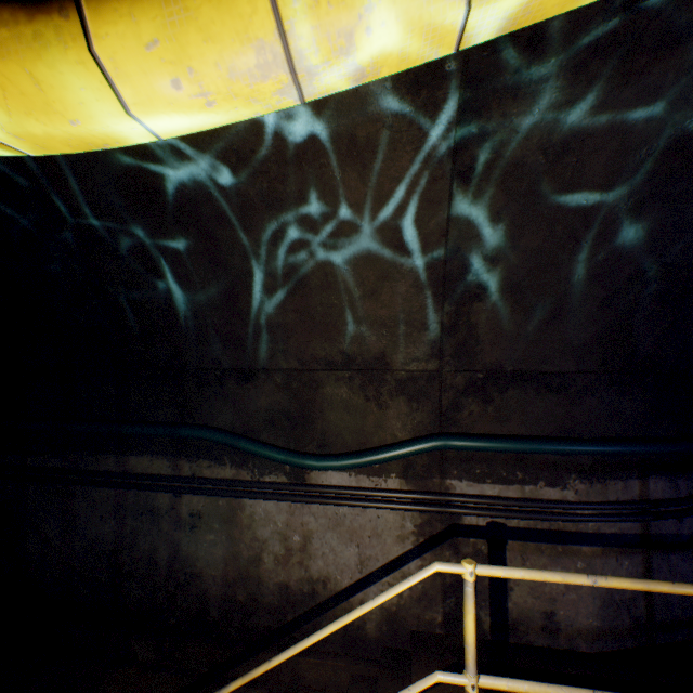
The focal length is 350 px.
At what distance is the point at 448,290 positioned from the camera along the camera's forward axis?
286cm

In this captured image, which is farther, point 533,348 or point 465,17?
point 533,348

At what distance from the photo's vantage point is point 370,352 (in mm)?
3146

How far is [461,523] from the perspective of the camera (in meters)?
3.03

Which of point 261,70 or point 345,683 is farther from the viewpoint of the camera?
point 345,683

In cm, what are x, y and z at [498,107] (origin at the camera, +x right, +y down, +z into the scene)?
(87, -137, 198)

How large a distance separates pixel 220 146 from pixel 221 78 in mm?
1546

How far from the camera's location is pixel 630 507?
9.38ft

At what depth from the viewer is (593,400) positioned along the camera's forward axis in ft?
9.57

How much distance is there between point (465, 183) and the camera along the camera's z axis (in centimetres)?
235

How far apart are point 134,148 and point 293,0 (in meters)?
2.07

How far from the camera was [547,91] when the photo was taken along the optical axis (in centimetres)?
190

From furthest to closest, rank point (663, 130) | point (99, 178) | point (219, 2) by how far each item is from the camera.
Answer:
point (99, 178), point (663, 130), point (219, 2)

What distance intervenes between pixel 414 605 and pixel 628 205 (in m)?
3.54

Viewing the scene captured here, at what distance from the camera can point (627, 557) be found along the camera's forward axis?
2910 millimetres

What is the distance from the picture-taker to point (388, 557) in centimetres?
310

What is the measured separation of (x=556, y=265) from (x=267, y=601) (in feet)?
12.6

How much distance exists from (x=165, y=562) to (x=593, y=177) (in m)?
4.85

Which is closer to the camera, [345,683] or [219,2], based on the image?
[219,2]

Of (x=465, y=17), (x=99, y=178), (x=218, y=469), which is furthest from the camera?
(x=218, y=469)

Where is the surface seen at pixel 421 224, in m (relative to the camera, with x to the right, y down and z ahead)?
(0.56, -0.91, 2.59)

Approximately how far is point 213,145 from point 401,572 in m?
3.69

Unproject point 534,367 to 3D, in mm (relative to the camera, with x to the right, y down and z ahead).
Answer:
(1597, 179, 2945)
